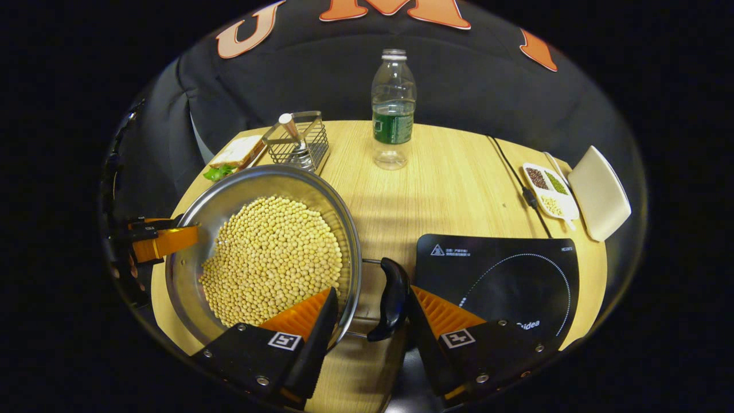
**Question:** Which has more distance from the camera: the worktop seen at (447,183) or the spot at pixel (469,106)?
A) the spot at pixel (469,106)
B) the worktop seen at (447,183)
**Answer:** A) the spot at pixel (469,106)

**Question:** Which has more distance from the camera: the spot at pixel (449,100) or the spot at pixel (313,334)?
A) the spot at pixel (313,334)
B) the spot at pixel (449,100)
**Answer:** B) the spot at pixel (449,100)

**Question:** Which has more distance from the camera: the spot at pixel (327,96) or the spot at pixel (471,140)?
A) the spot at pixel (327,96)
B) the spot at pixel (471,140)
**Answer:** A) the spot at pixel (327,96)

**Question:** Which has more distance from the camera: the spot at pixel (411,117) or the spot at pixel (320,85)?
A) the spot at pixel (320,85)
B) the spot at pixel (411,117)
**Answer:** A) the spot at pixel (320,85)

